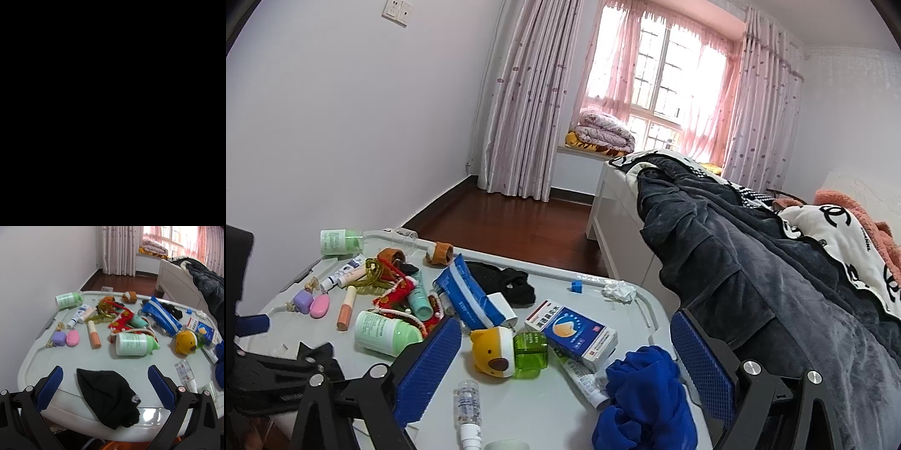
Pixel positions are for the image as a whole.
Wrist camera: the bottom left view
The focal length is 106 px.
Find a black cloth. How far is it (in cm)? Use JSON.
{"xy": [108, 398], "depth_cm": 14.2}
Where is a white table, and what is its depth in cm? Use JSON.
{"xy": [39, 363], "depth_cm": 21.2}
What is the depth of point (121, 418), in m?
0.12
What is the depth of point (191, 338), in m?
0.19
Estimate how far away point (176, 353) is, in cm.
22.6
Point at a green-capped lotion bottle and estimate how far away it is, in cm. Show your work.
Pixel: (133, 344)
Opposite edges: (137, 356), (138, 333)
Span in pixels = √((138 − 137)² + (356 − 333)²) = 23 px
Physical span ≈ 4.6 cm
Depth = focal length × physical span / span in pixels = 106 × 4.6 / 23 = 21.2 cm
